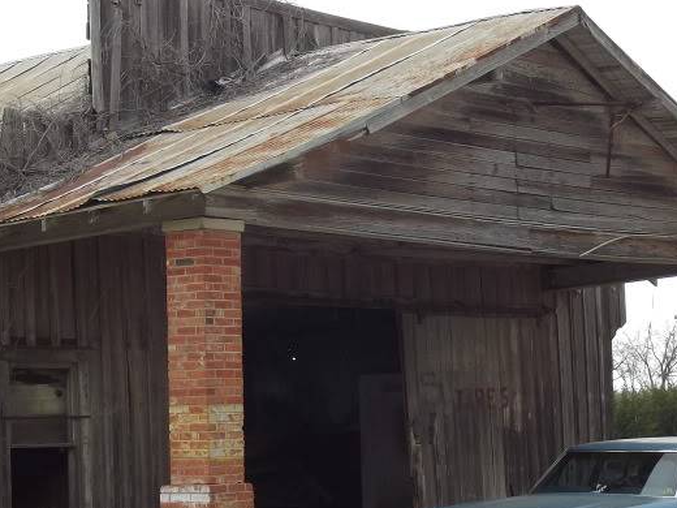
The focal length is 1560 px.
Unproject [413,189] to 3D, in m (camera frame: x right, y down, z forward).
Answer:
(0.70, -0.60, 14.71)

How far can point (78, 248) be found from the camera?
49.4 feet

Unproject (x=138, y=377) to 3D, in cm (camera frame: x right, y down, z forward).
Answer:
(-197, 121, 1536)

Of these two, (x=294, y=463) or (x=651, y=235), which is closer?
(x=651, y=235)

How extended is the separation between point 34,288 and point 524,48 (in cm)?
524

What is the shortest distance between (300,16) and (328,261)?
3.56 meters

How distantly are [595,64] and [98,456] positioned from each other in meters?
6.52

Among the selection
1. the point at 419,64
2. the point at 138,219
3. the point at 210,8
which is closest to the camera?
the point at 138,219

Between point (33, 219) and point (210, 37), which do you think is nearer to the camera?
point (33, 219)

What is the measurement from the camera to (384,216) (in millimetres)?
14366

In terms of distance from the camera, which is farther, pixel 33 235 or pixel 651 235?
pixel 651 235

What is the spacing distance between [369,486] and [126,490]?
737 centimetres

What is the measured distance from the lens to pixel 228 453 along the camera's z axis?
12.9 meters

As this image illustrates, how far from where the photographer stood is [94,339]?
49.3ft

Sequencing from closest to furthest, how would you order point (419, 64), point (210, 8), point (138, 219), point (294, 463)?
point (138, 219) < point (419, 64) < point (210, 8) < point (294, 463)

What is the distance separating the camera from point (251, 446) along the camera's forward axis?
24.0 m

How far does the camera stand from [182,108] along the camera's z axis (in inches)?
688

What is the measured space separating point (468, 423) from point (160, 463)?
5254 millimetres

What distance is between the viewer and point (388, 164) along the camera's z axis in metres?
14.5

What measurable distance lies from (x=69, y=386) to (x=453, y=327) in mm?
6112

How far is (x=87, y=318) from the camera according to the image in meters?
15.0

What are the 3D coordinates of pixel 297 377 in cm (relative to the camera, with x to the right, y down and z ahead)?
(-62, 186, 2354)

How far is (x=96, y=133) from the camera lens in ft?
54.5
